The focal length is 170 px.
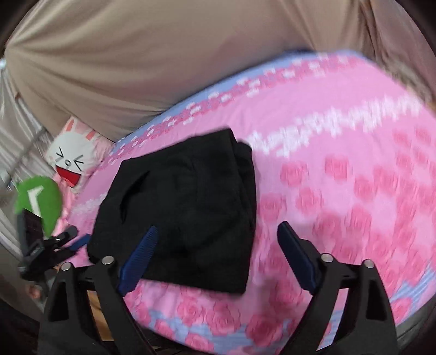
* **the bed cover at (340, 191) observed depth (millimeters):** 156
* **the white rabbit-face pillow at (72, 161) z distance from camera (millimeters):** 642
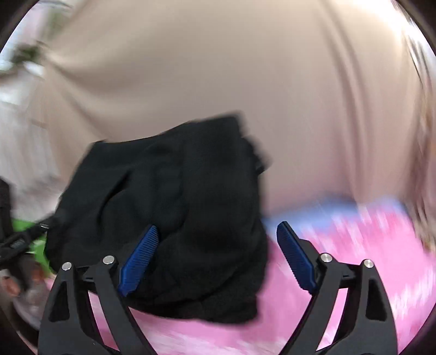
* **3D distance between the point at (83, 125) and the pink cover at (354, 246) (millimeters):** 901
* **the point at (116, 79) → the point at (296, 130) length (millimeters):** 454
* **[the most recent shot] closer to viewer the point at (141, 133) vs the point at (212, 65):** point at (212, 65)
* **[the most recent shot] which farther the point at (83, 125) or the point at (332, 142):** point at (83, 125)
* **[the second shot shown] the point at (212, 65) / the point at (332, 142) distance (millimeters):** 322
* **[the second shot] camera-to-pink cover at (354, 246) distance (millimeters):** 307
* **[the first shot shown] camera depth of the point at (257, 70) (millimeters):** 479
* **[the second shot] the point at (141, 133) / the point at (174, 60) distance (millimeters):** 200
